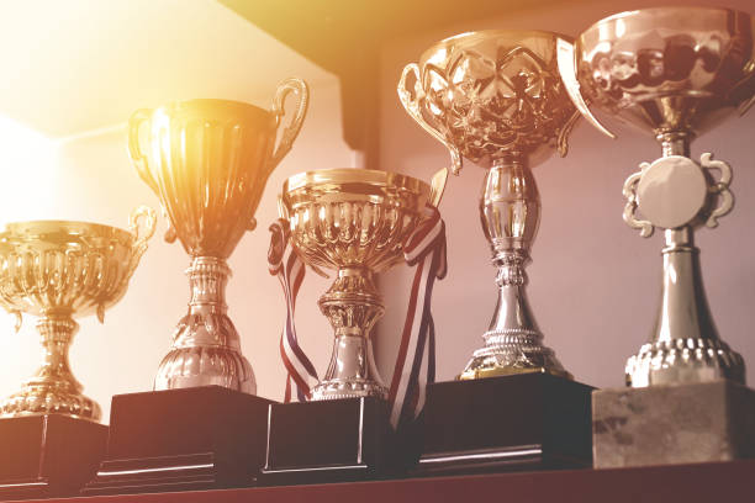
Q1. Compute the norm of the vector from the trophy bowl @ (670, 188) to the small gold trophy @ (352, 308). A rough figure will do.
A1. A string stretched from the trophy bowl @ (670, 188) to the small gold trophy @ (352, 308) would measure 0.3 m.

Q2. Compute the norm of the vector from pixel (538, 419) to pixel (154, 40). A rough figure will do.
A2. A string stretched from pixel (538, 419) to pixel (154, 40) would measure 0.8 m.

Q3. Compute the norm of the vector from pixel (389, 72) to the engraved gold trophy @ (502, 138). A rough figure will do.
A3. A string stretched from pixel (389, 72) to the engraved gold trophy @ (502, 138) would measure 0.5 m.

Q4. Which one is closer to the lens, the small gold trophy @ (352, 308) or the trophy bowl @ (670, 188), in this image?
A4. Depth-wise, of the small gold trophy @ (352, 308) and the trophy bowl @ (670, 188), the nearer is the trophy bowl.

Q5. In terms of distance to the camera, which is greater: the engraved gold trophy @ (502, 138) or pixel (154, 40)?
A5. Between the engraved gold trophy @ (502, 138) and pixel (154, 40), the greater distance from the camera belongs to pixel (154, 40).

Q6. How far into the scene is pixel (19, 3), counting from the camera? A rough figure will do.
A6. The depth of pixel (19, 3) is 1.9 m.

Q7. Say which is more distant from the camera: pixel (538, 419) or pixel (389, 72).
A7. Given pixel (538, 419) and pixel (389, 72), the farther one from the lens is pixel (389, 72).

